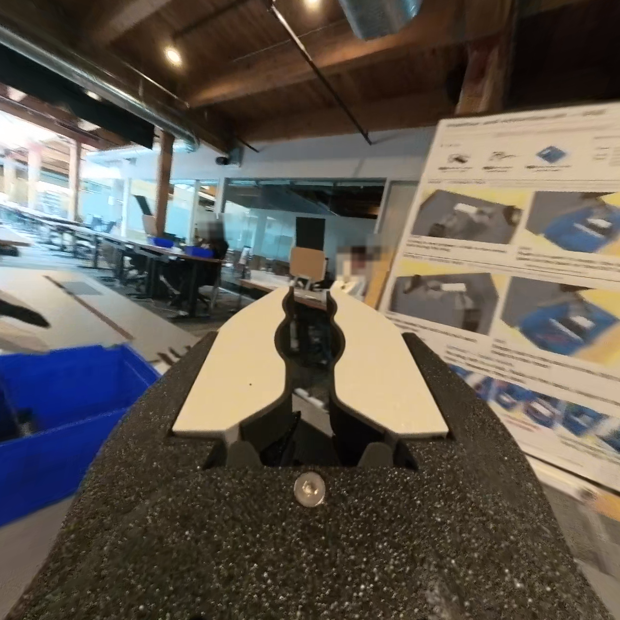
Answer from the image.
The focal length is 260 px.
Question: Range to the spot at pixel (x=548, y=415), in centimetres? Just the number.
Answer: 27.1

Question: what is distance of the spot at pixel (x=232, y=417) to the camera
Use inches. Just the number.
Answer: 2.6

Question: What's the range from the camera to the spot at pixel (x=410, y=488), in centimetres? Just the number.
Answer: 4.8

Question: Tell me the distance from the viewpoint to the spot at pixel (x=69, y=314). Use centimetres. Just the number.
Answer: 81.2

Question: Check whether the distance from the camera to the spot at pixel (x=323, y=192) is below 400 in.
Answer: yes

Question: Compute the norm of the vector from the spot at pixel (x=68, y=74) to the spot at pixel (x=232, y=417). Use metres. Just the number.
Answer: 5.342

